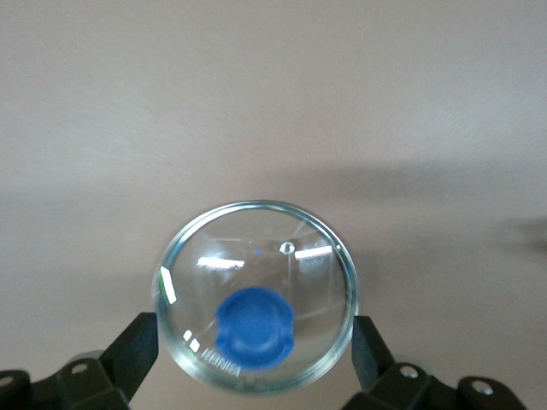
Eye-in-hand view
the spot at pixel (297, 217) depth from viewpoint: 27.5 centimeters.
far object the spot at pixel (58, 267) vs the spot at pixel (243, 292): The spot at pixel (58, 267).
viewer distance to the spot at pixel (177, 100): 26.2 centimeters.
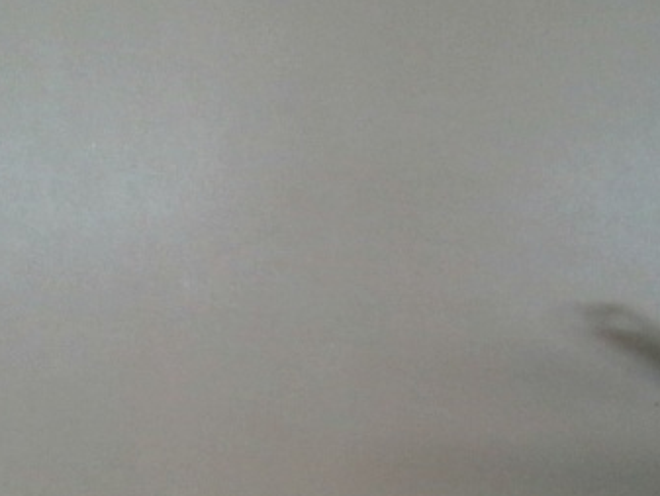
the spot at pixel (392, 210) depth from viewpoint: 64.3 centimeters.
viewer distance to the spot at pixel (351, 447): 63.7 centimeters.
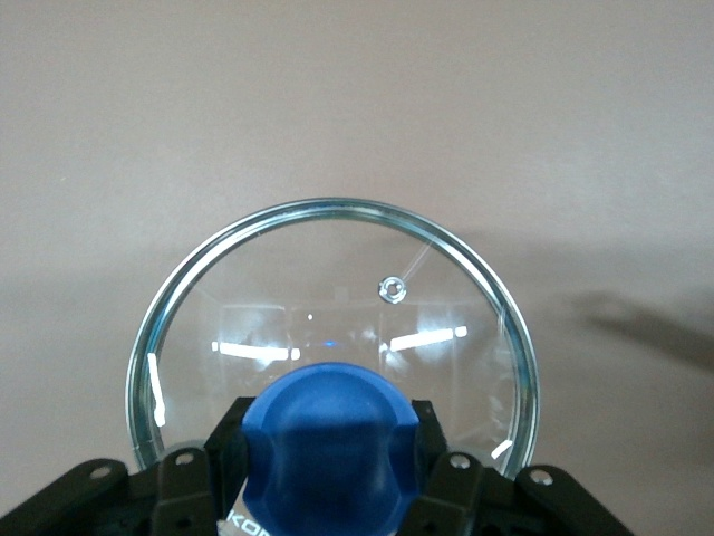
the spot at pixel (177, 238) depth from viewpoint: 35.3 centimeters.
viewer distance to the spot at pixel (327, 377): 13.6 centimeters.
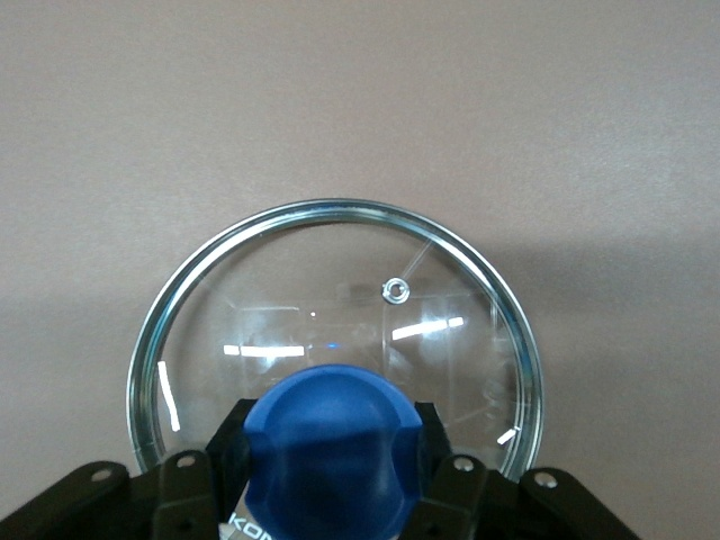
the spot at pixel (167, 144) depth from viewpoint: 19.2 centimeters.
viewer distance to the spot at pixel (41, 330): 19.8 centimeters.
